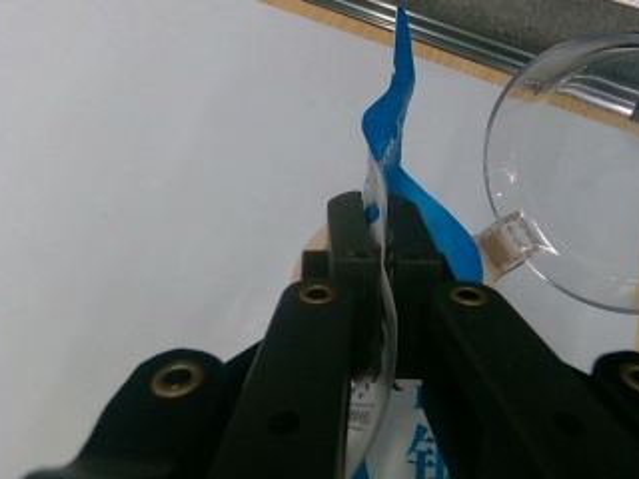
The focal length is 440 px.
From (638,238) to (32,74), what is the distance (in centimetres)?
42.1

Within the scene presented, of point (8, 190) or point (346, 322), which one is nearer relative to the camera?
point (346, 322)

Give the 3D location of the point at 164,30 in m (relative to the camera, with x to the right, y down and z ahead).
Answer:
(-0.111, -0.150, 0.316)

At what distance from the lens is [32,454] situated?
225mm

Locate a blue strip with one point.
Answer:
(396, 110)

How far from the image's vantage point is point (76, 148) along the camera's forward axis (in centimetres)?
28.3

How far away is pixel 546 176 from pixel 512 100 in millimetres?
182

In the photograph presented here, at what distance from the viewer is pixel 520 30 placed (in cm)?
111.8

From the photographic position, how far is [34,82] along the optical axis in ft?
0.977

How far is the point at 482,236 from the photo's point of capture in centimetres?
16.9

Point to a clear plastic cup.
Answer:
(616,170)

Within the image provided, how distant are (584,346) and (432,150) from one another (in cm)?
15.3

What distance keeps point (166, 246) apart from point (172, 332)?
0.169ft

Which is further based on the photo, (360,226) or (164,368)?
(360,226)

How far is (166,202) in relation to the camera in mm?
272

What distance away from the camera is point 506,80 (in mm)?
315

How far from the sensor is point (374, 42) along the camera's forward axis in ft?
1.044

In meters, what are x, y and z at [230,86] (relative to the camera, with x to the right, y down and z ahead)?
(-0.061, -0.105, 0.302)

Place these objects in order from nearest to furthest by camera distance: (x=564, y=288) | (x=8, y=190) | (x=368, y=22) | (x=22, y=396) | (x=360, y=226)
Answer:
(x=360, y=226) → (x=564, y=288) → (x=22, y=396) → (x=8, y=190) → (x=368, y=22)
